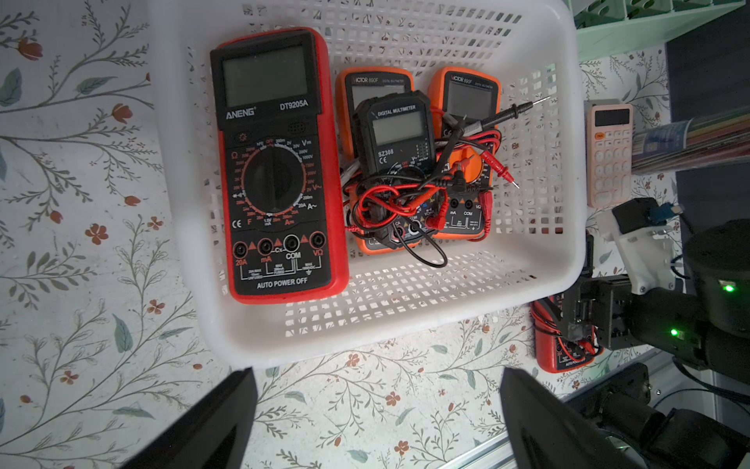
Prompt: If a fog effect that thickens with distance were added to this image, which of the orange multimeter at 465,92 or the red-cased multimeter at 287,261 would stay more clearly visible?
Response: the red-cased multimeter

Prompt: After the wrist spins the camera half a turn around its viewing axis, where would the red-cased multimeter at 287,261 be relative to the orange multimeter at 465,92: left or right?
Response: right

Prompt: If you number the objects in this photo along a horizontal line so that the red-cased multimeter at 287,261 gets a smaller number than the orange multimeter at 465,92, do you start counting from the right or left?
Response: left

